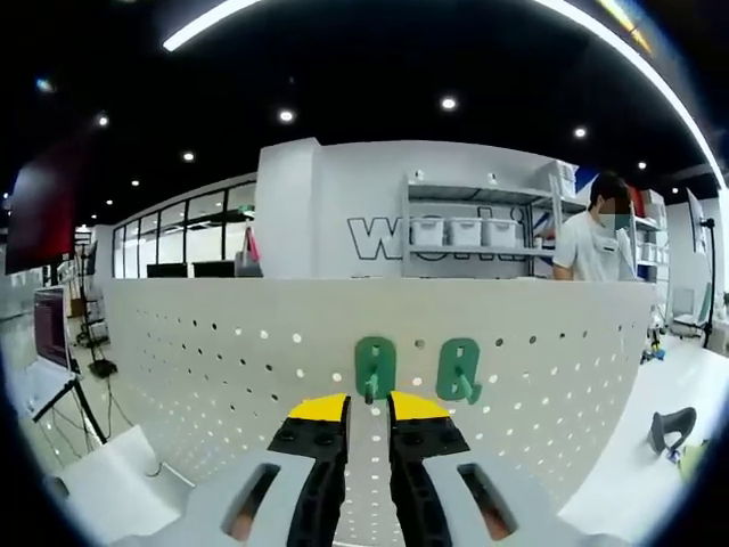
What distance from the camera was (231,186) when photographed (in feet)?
10.47

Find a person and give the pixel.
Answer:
(592, 245)

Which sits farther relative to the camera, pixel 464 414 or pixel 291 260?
pixel 291 260

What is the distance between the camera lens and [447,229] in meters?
2.05

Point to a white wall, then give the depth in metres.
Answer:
(376, 238), 2.537 metres

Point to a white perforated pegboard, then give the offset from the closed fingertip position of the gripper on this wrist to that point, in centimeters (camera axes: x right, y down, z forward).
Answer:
[228, 353], offset (-12.2, 0.1, 3.3)

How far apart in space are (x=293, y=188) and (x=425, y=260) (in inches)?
62.50

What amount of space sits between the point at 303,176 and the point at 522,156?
2.67 meters

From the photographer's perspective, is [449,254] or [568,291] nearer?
[568,291]

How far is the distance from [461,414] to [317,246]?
253.5 centimetres

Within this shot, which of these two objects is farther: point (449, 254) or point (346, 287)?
point (449, 254)

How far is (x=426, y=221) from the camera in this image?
77.36 inches

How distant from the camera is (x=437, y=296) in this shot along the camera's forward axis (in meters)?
0.13

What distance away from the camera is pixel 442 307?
0.441ft

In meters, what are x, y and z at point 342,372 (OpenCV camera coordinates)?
(-0.017, 0.058, 0.147)

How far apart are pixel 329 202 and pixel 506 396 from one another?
8.840 ft

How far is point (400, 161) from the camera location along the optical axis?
2478 millimetres

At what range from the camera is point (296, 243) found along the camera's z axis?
237.6cm

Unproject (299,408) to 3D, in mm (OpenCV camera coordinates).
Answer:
(-26, 48, 80)

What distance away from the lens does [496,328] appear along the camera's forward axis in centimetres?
13.1
